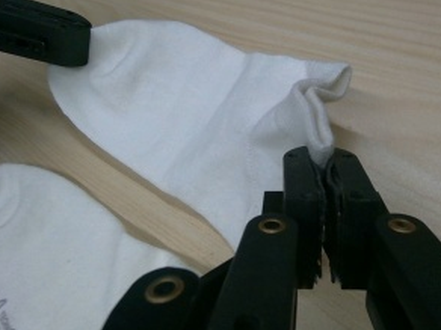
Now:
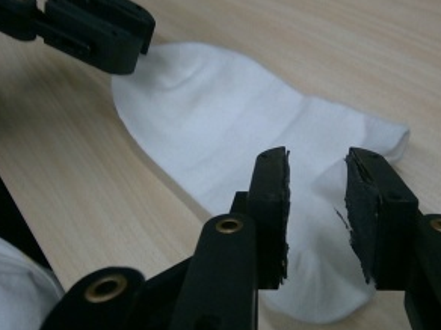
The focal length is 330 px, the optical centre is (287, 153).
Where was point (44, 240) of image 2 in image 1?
out of view
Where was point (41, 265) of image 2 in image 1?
out of view
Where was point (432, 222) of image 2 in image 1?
on the gripper
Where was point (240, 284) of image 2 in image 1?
on the gripper
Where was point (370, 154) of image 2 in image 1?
on the gripper
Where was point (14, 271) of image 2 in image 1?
out of view
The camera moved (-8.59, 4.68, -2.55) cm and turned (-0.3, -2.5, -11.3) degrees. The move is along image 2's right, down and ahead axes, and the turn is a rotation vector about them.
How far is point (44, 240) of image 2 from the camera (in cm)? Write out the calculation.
In image 1: out of view, so can't triangulate
Estimated depth ~ 17.1 cm
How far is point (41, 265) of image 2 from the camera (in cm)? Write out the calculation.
In image 1: out of view, so can't triangulate
Estimated depth ~ 20.5 cm
